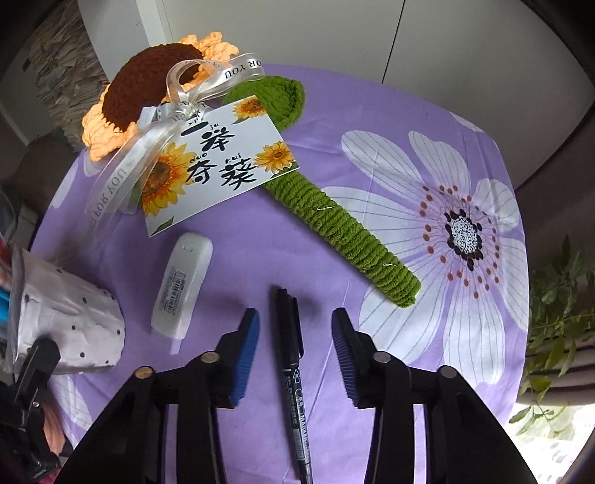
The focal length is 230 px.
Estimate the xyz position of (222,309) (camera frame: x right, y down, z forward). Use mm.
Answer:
(-46, 34, 136)

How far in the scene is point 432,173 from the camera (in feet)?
0.581

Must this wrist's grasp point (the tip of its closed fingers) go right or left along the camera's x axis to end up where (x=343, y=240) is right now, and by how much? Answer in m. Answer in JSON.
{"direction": "right", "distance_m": 0.027}

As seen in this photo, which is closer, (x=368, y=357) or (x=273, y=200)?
(x=368, y=357)

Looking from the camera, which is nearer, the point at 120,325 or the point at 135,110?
the point at 120,325

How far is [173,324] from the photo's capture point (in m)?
0.119

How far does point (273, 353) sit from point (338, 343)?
46 millimetres

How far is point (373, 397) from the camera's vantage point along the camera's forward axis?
6.5 cm

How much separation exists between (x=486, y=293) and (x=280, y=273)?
0.172 m

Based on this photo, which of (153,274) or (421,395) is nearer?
(421,395)

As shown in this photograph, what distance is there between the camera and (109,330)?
0.108m

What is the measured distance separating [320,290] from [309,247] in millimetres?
29

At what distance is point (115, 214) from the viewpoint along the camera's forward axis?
156mm

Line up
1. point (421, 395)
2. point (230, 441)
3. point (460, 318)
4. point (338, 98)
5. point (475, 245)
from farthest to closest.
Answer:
point (338, 98) > point (475, 245) > point (460, 318) > point (230, 441) > point (421, 395)

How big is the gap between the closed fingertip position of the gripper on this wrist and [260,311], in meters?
0.024

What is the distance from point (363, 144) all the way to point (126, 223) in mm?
219

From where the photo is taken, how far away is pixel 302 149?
7.04 inches

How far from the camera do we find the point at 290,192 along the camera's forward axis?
5.44 inches

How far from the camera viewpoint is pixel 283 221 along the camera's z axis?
0.157m

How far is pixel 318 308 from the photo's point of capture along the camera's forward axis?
0.139 metres

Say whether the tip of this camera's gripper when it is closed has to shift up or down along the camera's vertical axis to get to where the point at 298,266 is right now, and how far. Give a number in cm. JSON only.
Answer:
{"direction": "up", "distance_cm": 2.9}

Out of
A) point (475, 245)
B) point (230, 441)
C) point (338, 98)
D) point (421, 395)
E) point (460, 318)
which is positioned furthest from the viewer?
point (338, 98)

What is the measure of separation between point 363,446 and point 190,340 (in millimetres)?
134

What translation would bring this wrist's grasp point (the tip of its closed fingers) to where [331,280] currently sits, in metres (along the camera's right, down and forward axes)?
(0.021, -0.020, 0.016)

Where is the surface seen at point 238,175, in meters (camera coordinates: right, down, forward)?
(-0.037, -0.051, 0.137)

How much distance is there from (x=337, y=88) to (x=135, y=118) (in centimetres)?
22.3

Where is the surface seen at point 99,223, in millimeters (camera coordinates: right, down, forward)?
(-149, -24, 125)
